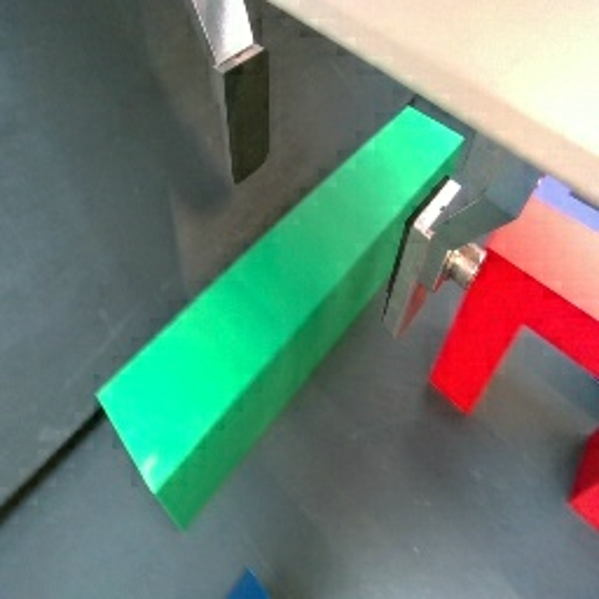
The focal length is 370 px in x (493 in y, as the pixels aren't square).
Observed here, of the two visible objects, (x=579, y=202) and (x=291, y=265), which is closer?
(x=291, y=265)

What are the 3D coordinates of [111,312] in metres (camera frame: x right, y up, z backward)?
(-0.078, -0.003, -0.157)

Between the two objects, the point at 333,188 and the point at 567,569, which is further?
the point at 333,188

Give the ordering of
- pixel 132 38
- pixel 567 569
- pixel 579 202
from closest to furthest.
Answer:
pixel 567 569
pixel 132 38
pixel 579 202

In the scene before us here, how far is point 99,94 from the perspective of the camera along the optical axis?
156 mm

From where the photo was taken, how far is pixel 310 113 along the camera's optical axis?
221 millimetres

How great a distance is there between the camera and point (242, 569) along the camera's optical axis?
0.438 ft

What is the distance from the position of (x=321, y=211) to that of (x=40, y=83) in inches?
4.80

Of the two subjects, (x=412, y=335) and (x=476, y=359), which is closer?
(x=476, y=359)

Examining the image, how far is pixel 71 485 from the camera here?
14.8 centimetres

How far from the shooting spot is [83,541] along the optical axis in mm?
138

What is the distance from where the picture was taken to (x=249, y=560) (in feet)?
0.443

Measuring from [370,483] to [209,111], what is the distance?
5.98 inches

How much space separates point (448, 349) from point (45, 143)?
17.5 cm

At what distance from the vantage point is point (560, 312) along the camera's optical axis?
11.2cm

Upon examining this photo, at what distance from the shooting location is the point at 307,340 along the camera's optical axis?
0.503 feet

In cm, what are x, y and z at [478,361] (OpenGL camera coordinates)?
(7.4, -1.8, -14.5)

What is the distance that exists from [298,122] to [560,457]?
18.0cm

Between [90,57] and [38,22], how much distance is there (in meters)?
0.018

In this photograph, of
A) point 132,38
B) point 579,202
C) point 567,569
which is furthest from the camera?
point 579,202

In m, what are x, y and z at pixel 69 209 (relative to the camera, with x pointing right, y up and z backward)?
(-0.092, 0.029, -0.149)

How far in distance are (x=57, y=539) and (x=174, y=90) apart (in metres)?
0.152

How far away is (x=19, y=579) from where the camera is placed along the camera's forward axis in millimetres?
132
